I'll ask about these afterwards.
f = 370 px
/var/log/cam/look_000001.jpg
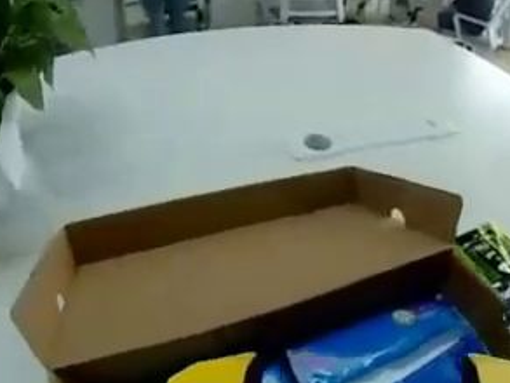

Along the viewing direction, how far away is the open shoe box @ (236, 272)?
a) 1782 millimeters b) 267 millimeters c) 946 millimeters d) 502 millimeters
b) 267 millimeters
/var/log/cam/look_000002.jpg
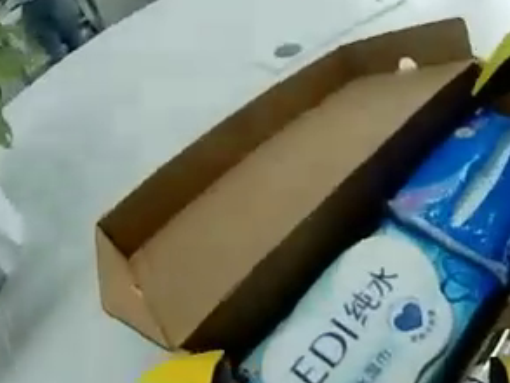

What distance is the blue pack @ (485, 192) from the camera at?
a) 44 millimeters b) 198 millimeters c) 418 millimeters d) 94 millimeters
b) 198 millimeters
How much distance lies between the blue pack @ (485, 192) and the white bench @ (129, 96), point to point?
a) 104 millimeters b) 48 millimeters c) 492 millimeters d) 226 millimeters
c) 492 millimeters
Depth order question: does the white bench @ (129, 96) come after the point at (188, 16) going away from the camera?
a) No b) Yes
a) No
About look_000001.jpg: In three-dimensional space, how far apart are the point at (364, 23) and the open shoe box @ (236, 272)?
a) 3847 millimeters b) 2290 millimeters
a) 3847 millimeters
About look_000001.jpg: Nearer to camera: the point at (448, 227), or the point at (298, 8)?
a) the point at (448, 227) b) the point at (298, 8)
a) the point at (448, 227)
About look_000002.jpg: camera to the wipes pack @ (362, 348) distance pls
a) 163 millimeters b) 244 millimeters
a) 163 millimeters
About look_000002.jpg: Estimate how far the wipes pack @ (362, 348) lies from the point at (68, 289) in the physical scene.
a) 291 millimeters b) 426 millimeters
a) 291 millimeters
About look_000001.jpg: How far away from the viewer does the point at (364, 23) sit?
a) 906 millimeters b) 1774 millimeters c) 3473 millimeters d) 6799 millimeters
c) 3473 millimeters
